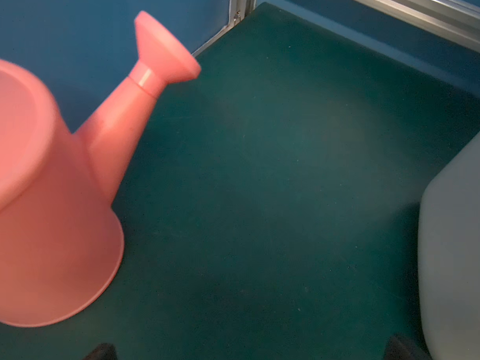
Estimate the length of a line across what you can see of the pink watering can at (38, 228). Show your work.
Actual span ≈ 13.6 cm
Endpoints: (25, 70), (47, 324)
Apparent span = √((47 − 25)² + (324 − 70)²) = 255 px
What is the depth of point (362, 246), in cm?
23.2
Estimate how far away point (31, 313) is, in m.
0.15
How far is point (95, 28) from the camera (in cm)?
25.6
